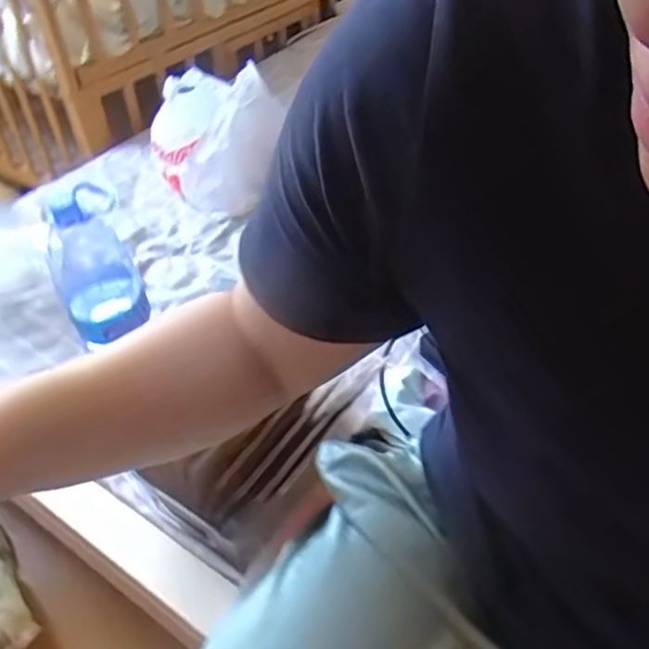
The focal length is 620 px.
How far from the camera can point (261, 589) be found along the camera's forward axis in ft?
1.60

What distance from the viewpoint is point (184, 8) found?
4.334 feet

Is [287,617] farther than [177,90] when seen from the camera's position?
No

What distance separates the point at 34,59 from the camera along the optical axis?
1167mm

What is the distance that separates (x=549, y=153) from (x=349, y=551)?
344mm

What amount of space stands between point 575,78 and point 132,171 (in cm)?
107.3

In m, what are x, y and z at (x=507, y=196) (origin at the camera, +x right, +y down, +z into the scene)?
(0.071, -0.050, 0.242)

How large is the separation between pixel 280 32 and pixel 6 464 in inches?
59.60

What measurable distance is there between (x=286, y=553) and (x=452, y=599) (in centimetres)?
14.4

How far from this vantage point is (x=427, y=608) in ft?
1.42

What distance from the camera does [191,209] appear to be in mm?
1051

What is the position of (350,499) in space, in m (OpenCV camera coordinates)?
(0.021, 0.142, 0.504)

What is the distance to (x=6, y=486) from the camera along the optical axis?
30.0 cm

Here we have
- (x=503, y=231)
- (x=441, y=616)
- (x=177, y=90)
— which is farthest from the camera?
(x=177, y=90)

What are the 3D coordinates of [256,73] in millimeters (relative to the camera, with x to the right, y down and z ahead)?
(-113, -417, 1032)

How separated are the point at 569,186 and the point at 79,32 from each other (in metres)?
1.20

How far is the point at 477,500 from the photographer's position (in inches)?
18.22

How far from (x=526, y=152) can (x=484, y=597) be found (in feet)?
1.05

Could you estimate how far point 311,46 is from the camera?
161.6cm

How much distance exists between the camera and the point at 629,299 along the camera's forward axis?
242 mm

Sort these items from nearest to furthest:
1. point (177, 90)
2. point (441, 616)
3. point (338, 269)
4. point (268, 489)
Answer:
point (338, 269), point (441, 616), point (268, 489), point (177, 90)

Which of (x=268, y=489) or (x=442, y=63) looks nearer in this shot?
(x=442, y=63)

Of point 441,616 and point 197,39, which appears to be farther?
point 197,39
